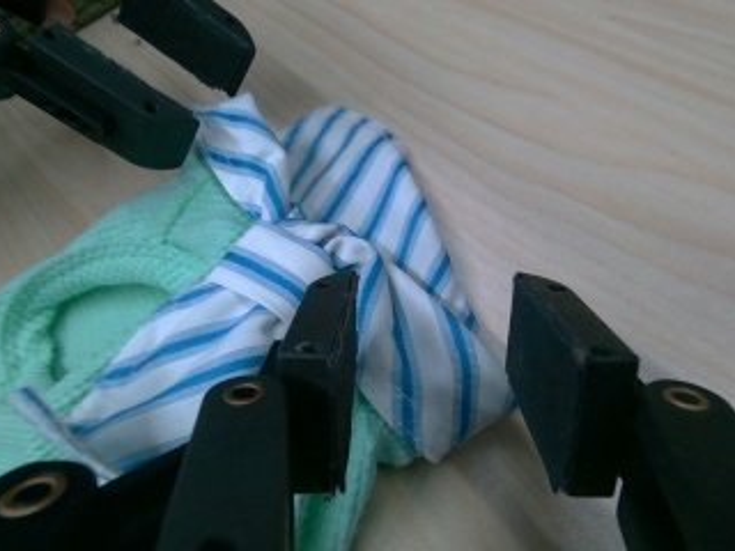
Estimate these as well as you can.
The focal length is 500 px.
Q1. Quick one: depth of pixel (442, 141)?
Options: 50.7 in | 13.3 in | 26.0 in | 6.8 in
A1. 6.8 in

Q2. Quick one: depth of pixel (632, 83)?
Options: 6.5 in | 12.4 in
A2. 6.5 in

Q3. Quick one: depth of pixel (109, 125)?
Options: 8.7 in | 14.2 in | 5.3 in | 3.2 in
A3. 5.3 in

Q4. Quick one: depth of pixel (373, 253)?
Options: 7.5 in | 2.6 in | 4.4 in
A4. 4.4 in

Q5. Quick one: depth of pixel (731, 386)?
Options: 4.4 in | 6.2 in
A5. 4.4 in

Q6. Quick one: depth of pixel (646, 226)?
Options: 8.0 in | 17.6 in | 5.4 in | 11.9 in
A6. 5.4 in

